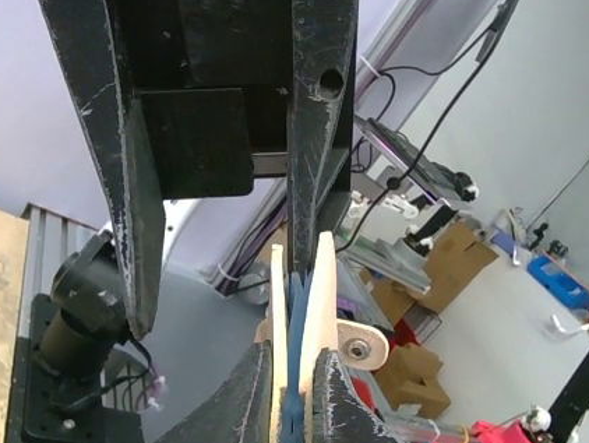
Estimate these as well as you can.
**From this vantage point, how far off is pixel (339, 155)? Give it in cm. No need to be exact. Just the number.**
21

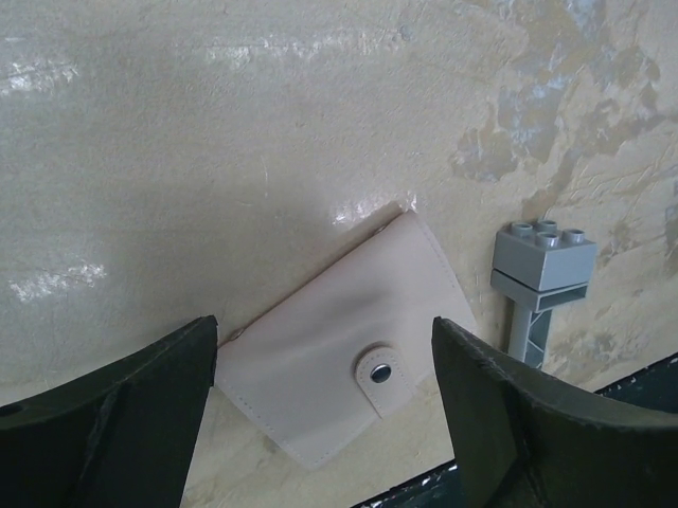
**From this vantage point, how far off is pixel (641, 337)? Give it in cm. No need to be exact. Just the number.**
28

